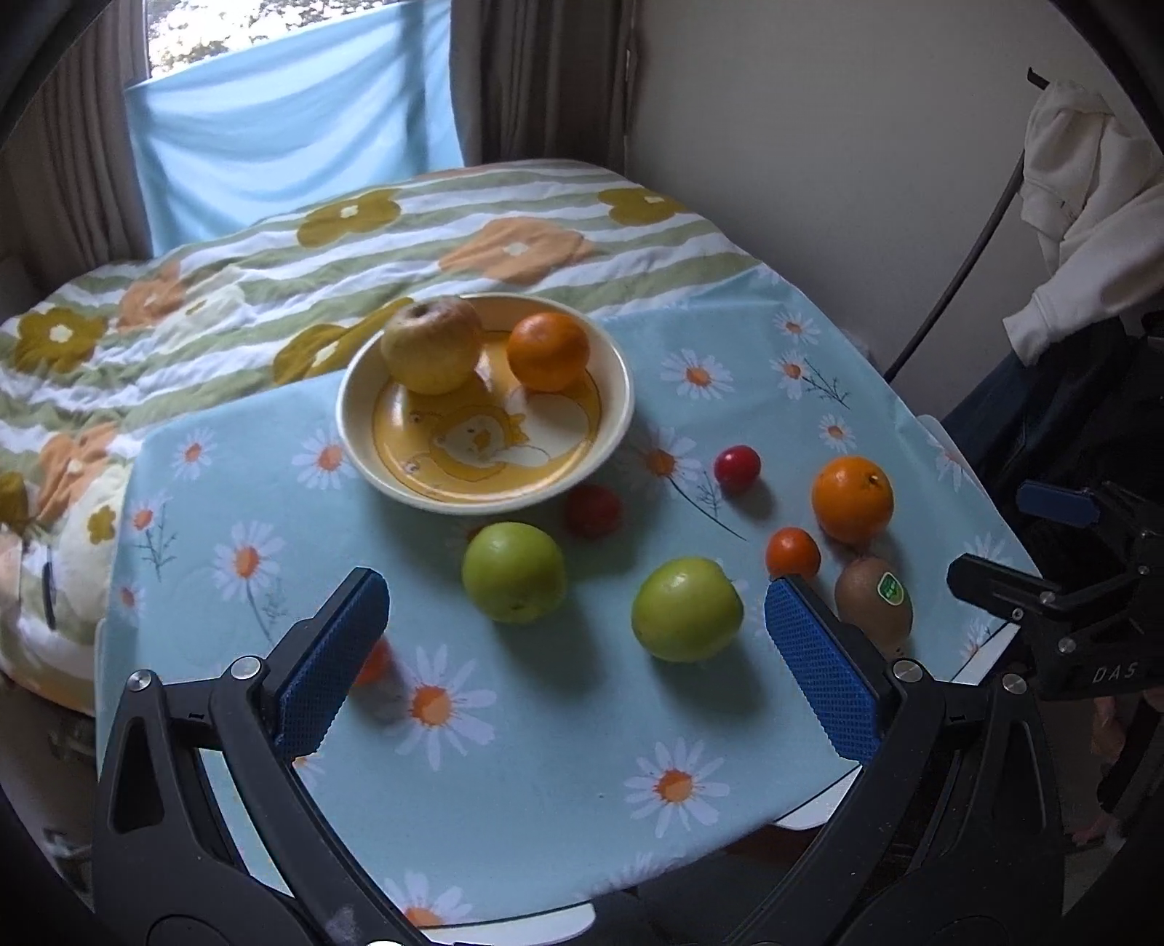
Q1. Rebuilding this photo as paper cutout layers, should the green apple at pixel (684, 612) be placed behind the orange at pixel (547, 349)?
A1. No.

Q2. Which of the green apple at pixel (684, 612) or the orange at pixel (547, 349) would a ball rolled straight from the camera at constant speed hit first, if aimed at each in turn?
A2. The green apple.

